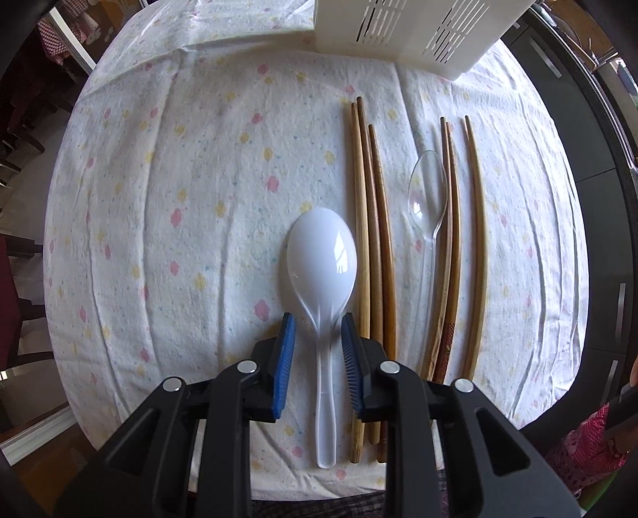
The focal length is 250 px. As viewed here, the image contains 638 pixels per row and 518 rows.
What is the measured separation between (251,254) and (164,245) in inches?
2.15

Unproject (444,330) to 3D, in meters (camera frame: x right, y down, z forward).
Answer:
(0.078, 0.043, 0.132)

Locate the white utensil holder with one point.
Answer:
(403, 31)

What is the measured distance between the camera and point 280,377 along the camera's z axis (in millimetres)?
72

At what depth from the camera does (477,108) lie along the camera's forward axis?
0.154 m

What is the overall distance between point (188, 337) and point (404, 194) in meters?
0.153

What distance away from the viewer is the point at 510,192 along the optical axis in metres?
0.151

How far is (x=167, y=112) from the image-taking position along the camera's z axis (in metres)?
0.128

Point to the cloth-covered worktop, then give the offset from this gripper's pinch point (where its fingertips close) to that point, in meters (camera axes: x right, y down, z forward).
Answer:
(159, 199), offset (-0.096, -0.073, -0.006)

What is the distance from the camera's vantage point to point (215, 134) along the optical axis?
13.1cm

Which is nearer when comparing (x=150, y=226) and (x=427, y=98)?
(x=150, y=226)

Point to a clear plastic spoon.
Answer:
[428,195]

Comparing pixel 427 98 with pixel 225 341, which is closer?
pixel 225 341

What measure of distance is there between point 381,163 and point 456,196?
2.22 inches

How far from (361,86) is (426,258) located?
0.129m

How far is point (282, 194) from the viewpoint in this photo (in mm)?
133

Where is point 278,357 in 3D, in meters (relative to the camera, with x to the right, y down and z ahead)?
(-0.013, 0.033, 0.079)

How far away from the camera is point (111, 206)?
12.0 centimetres

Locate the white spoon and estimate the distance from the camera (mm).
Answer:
(322, 262), 119 mm

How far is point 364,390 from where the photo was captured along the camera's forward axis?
66 mm
